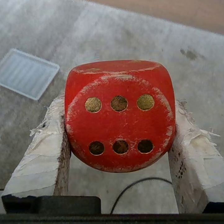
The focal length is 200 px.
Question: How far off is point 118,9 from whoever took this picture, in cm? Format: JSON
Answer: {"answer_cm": 100}

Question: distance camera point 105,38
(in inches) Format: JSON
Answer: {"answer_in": 36}

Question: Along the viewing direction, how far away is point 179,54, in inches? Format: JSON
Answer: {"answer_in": 34}

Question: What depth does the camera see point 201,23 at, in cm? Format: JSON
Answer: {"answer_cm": 94}

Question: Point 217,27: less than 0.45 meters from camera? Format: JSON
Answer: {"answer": false}

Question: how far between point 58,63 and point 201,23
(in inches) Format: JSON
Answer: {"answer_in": 27}

